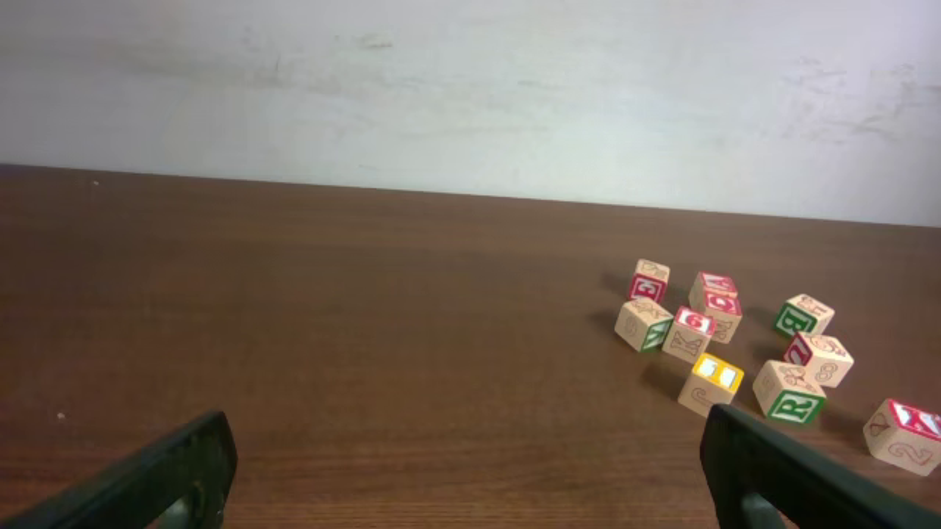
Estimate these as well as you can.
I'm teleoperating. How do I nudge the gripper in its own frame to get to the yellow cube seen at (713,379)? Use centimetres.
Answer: 16.8 centimeters right, 14.4 centimeters down and 19.0 centimeters forward
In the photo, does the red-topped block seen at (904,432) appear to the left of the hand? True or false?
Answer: false
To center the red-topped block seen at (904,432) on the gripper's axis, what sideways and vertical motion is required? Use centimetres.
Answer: 28.4 centimeters right and 16.2 centimeters down
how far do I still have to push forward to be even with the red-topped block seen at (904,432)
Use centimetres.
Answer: 16.0 centimeters
